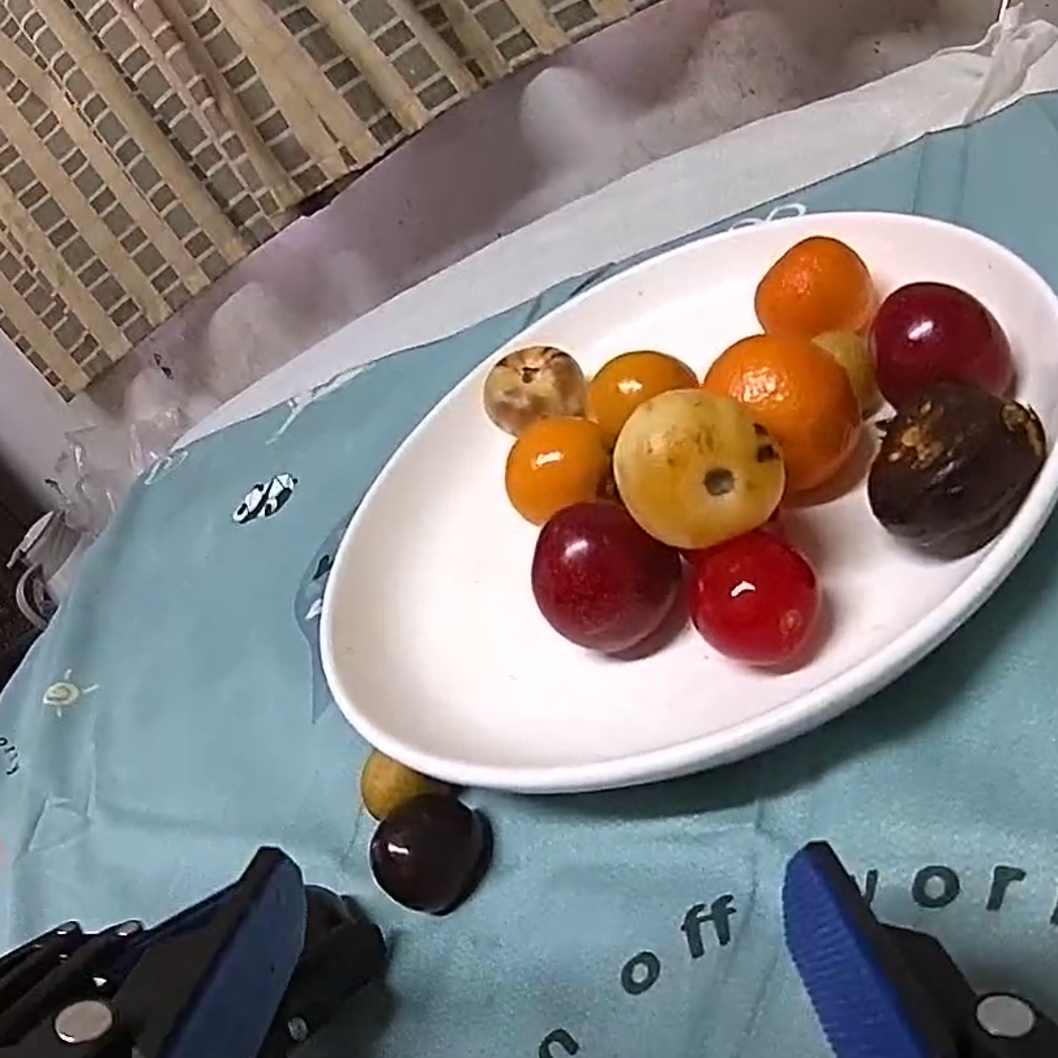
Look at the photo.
> I need to know whether the small round yellow-green fruit at 701,471 is narrow enough for fingers that open to 2 in. Is it?
1: Yes 2: No
1
> Looking at the white plate at 440,654, would the small round yellow-green fruit at 701,471 have to come closer to the camera or go farther from it to end up there?
1: farther 2: closer
1
> In terms of the image's left and right, which way does the white plate at 440,654 go to reach the small round yellow-green fruit at 701,471?
1: right 2: left
1
> If the large orange at 795,389 were picked up and set down at the white plate at 440,654, which way would it have moved across the image: left or right?
1: right 2: left
2
> In screen terms, is the large orange at 795,389 up or down from the white plate at 440,654?
1: up 2: down
1
